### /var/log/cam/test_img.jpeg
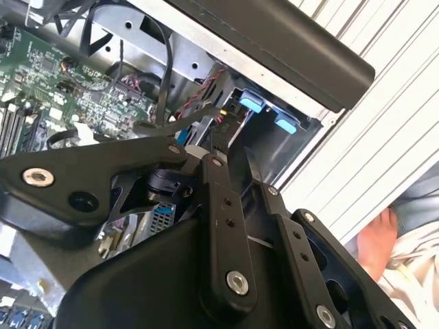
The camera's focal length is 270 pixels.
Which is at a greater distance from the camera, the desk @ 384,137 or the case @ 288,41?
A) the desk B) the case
A
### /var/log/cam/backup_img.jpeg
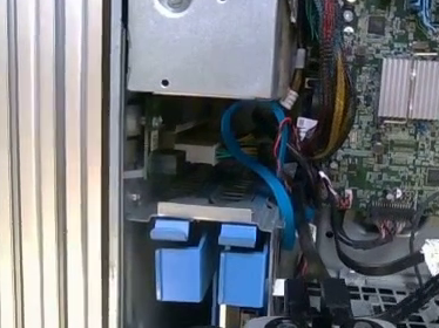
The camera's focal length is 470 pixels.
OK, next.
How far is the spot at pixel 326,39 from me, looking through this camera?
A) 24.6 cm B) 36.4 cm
A
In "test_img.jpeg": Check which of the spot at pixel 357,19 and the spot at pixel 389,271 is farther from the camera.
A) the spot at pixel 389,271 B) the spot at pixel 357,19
A
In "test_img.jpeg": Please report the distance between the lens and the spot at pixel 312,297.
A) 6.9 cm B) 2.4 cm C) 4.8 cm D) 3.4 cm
A
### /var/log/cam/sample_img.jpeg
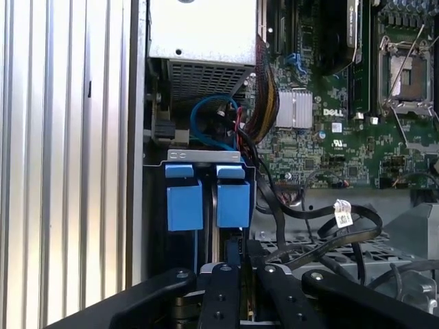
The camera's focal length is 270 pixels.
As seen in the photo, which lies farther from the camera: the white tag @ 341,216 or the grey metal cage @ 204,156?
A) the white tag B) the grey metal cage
A
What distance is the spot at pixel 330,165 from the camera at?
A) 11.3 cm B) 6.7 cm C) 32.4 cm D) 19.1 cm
C
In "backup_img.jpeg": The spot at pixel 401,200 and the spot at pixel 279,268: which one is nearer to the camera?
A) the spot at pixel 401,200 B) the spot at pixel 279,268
B
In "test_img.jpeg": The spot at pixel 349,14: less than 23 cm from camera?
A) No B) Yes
A
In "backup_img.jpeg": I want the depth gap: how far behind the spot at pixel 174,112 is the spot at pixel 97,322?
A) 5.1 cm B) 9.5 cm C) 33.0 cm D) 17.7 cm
D
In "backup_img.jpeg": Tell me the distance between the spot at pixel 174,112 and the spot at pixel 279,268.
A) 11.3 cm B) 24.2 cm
A
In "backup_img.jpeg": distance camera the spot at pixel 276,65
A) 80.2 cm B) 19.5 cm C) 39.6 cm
B
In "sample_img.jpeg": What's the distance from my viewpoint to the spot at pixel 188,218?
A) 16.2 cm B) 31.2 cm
A
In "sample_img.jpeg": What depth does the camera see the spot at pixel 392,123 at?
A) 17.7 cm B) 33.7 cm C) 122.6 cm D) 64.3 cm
B
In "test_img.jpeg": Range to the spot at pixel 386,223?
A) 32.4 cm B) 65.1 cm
B
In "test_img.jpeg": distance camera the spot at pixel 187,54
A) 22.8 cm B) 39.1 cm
A
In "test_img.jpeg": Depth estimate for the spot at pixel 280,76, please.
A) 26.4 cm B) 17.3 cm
B
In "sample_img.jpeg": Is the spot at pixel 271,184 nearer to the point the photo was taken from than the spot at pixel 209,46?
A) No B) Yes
A
